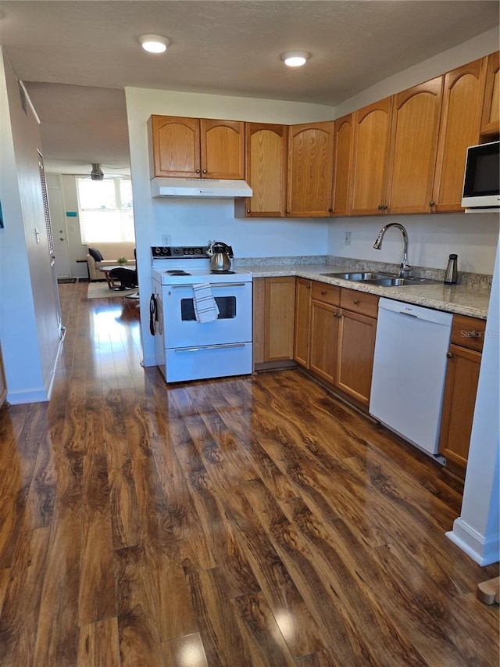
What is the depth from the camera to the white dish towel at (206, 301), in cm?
337.7
